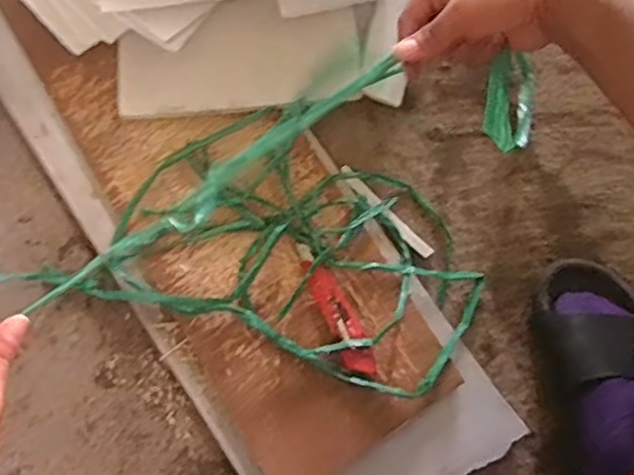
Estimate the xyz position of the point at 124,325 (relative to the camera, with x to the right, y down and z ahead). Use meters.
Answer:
(-0.210, 0.096, 0.737)

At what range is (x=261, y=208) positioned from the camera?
73.2cm

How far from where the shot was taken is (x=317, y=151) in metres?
0.755

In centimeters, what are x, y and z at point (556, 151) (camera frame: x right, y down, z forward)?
(27.4, -10.0, 77.6)

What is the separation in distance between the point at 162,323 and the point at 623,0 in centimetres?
52.8

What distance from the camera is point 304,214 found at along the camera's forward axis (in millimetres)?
735

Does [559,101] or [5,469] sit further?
[559,101]

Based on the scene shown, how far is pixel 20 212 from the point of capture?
2.458 ft

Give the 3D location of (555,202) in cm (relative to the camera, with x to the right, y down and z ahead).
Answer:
(27.1, -4.1, 77.3)

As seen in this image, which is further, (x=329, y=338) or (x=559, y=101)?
(x=559, y=101)

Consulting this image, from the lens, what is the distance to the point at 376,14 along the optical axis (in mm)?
737

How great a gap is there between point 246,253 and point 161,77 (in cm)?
21.4

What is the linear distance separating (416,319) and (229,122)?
0.296 meters

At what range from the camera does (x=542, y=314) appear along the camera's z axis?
29.17 inches

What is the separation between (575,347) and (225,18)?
1.669 ft

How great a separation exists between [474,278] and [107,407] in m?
0.417

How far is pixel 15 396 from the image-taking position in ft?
2.360

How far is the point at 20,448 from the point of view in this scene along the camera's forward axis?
28.12 inches

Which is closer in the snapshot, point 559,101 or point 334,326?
point 334,326

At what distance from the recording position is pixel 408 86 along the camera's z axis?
30.39 inches

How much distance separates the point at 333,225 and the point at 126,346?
0.260 m
